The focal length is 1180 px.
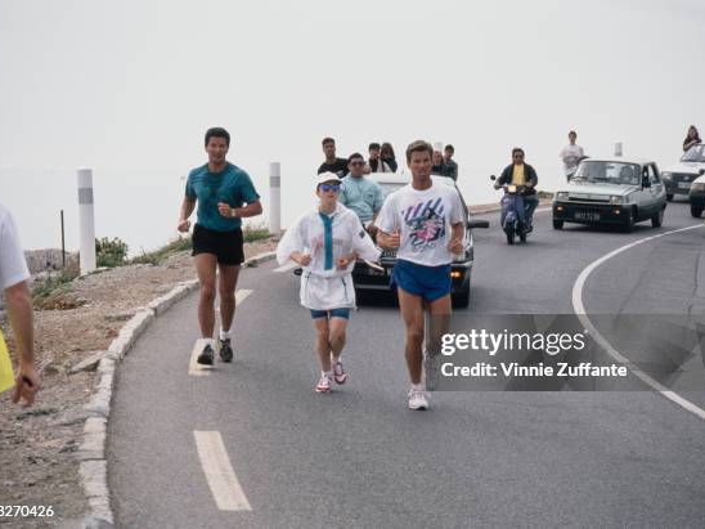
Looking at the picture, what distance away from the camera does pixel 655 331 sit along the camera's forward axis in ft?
46.5

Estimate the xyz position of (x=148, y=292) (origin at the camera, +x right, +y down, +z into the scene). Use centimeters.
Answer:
(-275, 38, 1588)

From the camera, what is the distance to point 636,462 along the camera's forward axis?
808 cm

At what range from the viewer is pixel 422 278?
942 centimetres

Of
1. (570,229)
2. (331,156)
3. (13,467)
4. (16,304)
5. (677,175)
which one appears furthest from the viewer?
(677,175)

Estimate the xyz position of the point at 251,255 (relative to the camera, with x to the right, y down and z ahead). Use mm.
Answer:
(-1764, -157, 20582)

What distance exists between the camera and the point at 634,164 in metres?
29.0

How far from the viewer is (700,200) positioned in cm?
3217

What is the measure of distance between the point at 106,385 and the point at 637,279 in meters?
11.6

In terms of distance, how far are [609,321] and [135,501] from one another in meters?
9.05

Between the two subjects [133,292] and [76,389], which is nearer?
[76,389]

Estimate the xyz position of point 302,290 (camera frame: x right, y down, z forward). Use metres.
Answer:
(-0.43, 0.22, 10.22)

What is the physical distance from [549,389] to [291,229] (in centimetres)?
275

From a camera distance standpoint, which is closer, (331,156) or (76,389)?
(76,389)

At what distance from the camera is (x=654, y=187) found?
29359 millimetres

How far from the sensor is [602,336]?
13533mm

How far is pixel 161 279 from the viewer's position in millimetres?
17381

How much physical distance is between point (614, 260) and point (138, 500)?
53.3 feet

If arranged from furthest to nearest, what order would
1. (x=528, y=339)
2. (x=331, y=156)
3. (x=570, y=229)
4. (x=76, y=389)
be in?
(x=570, y=229) → (x=331, y=156) → (x=528, y=339) → (x=76, y=389)

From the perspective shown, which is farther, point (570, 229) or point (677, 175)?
point (677, 175)

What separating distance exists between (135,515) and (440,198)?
3860 mm

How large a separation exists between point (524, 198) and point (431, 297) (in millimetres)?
14962

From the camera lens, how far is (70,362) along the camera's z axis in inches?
436
